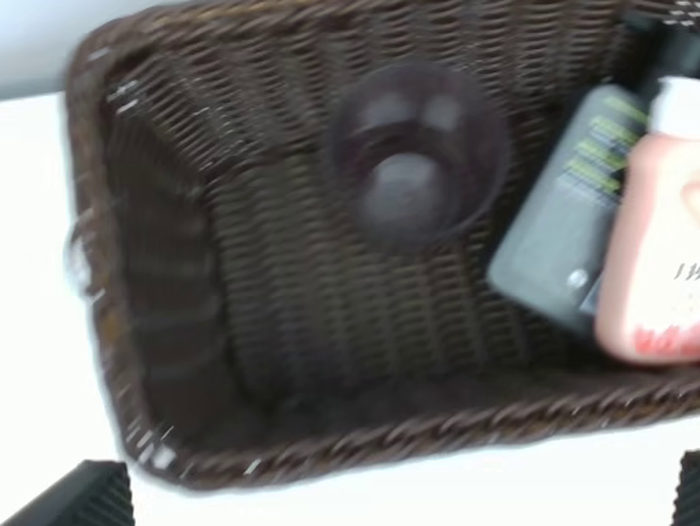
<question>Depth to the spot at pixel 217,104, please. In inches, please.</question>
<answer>15.1</answer>
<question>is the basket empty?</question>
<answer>no, there are a few things in it.</answer>
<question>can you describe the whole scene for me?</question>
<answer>a dark brown woven basket sits on a white surface, seen from above. inside it are a see-through purplish cup, a grey bottle with yellow-green writing and a pink bottle with a white cap. dark gripper tips poke in at the bottom corners, and the image is a bit blurry.</answer>
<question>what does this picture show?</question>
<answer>a blurry top-down view of a dark woven basket holding a purplish cup and a couple of bottles.</answer>
